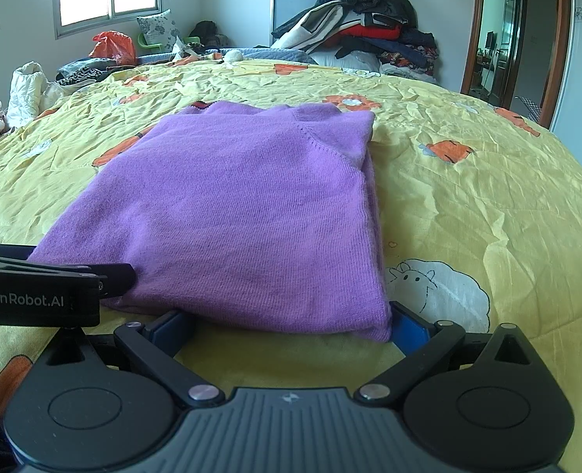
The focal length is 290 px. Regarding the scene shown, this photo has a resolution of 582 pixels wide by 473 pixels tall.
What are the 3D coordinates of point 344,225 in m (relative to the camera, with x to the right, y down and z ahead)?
(0.028, -0.006, 0.154)

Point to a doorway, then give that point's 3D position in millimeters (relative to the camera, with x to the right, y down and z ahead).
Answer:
(499, 43), at (3049, -2817, 2697)

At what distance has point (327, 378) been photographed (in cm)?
11.8

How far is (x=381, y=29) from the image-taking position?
152.3 centimetres

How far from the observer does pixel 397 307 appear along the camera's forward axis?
11.9cm

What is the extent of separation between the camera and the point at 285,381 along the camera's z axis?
11.6 centimetres

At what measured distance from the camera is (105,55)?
3.750 ft

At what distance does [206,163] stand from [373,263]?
15.0 cm

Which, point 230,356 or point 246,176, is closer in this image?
point 230,356

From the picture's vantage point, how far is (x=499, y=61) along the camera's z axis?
282.6 centimetres

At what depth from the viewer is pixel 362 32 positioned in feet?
5.174

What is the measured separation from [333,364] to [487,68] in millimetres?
4842

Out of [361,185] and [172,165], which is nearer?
[361,185]

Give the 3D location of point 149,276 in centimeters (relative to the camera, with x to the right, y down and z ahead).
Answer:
(-7.6, 2.1, 14.3)

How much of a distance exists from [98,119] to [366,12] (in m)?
1.874

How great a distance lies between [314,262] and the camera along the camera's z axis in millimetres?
144

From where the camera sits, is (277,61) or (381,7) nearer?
(277,61)

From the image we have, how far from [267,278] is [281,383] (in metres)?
0.052
